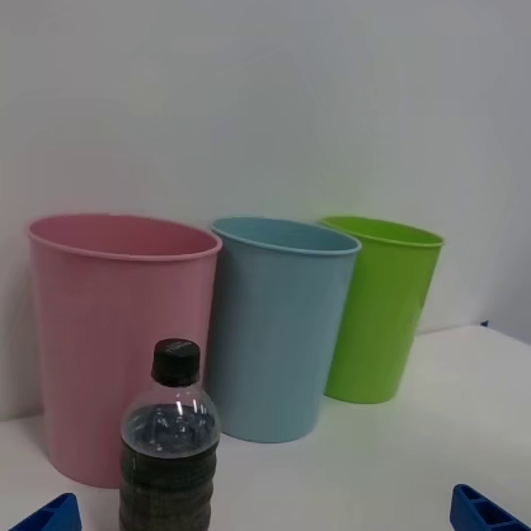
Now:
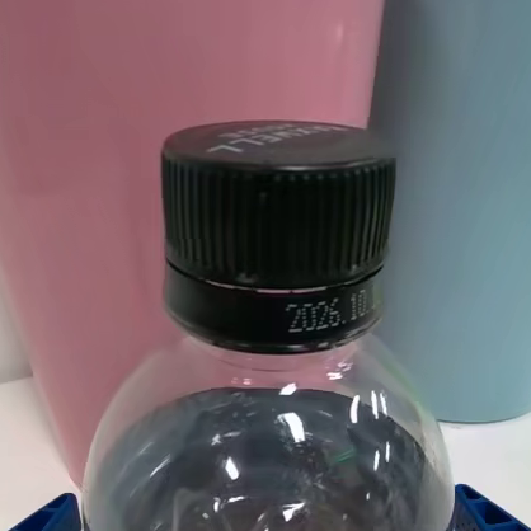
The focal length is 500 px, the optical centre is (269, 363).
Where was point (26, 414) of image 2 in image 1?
[19, 439]
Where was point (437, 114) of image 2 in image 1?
[242, 299]
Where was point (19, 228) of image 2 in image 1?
[70, 346]
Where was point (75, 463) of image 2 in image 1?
[64, 457]
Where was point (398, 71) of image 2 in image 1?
[226, 280]
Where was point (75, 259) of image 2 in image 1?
[93, 359]
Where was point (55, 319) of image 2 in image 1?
[76, 382]
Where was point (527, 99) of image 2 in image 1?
[276, 299]
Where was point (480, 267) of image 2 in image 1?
[265, 363]
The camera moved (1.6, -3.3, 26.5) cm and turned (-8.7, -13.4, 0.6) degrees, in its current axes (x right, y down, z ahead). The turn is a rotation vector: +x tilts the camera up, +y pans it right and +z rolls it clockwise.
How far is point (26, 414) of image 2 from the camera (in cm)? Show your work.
Match in image 1: (19, 439)
Lens distortion: small
Without the rotation = (19, 439) rotated by (8.7, 13.4, -0.6) degrees = (154, 361)
Parallax in x = 154 − 26 = 128 px
Pixels from centre = 154 − 269 = -115 px
Depth = (focal length × move right − pixels from centre × move ahead) ÷ parallax = (500 × 1.6 − (-115) × 26.5) ÷ 128 = (800 − (-3047.5)) ÷ 128 = 3847.5 ÷ 128 = 30.1 cm
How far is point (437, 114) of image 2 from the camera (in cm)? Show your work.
Match in image 1: (242, 299)
Lens distortion: small
Without the rotation = (242, 299) rotated by (8.7, 13.4, -0.6) degrees = (360, 217)
Parallax in y = 217 − 114 = 103 px
Pixels from centre = 217 − 363 = -146 px
Depth = (focal length × move down − pixels from centre × move ahead) ÷ parallax = (500 × (-3.3) − (-146) × 26.5) ÷ 103 = (-1650 − (-3869)) ÷ 103 = 2219 ÷ 103 = 21.5 cm
